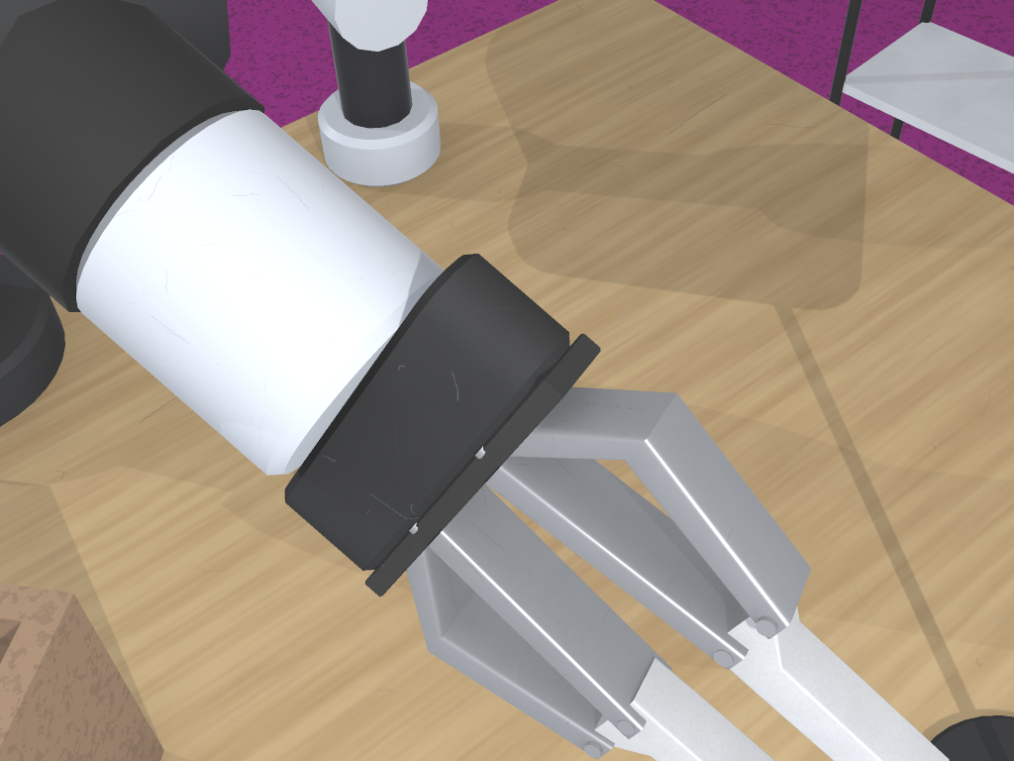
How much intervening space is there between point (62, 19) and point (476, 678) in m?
0.188

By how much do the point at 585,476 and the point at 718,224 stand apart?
17.03 inches

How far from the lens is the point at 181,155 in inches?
10.12

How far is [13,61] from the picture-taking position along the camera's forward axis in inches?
10.01

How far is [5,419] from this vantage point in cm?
58.7

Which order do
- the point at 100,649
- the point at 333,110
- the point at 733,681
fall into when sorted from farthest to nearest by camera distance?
the point at 333,110 → the point at 733,681 → the point at 100,649

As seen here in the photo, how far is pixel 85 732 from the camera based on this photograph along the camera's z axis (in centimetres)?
40.4

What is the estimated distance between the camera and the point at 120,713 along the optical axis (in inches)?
16.92

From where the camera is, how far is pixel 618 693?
288 mm

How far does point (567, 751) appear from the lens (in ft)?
1.538

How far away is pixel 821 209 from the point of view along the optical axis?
0.686m

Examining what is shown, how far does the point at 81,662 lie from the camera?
0.396 meters

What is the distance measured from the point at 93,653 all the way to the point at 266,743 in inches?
3.93

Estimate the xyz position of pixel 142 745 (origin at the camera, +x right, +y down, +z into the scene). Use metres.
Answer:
(-0.141, 0.141, 0.452)

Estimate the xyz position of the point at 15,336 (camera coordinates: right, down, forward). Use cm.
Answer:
(-24.7, -2.2, 58.6)

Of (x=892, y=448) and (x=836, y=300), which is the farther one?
(x=836, y=300)

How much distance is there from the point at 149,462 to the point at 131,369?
67mm

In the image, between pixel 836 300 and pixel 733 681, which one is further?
pixel 836 300

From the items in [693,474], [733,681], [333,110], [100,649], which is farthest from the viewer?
[333,110]

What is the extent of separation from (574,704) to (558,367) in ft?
0.326

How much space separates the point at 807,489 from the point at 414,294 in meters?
0.338

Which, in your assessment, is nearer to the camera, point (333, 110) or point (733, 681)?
point (733, 681)

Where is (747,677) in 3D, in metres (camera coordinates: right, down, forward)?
(0.055, 0.068, 0.267)
